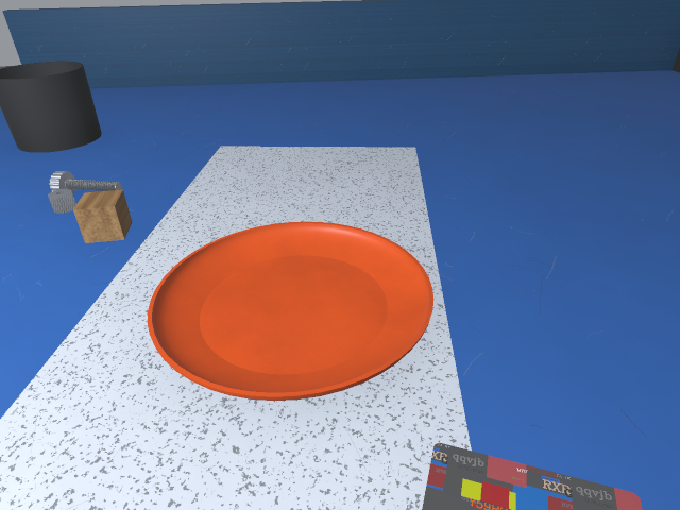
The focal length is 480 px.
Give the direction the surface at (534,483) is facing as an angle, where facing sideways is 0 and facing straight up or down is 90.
90°
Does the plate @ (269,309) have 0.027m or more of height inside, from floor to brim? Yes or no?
No
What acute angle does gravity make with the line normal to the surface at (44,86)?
90°
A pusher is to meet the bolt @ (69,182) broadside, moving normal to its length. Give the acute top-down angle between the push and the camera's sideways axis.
80°
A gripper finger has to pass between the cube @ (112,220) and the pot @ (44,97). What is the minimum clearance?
0.226m
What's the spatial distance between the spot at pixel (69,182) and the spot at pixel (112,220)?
0.115m
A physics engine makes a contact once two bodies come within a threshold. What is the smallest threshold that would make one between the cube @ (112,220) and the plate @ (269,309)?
0.086m
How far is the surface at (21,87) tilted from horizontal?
90°
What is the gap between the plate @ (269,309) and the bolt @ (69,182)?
0.159m
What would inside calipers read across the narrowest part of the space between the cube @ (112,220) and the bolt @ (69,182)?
0.049m
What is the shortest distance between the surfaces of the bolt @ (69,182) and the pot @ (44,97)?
0.131m
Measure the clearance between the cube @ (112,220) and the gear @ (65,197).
0.045m
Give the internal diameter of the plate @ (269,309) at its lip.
0.172m
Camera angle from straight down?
58°
